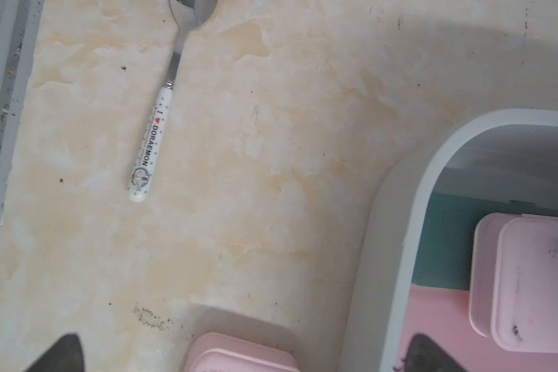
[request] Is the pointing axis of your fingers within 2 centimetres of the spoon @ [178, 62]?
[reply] no
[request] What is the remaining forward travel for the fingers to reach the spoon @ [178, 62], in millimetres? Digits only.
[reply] 213
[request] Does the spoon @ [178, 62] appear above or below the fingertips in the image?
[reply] above
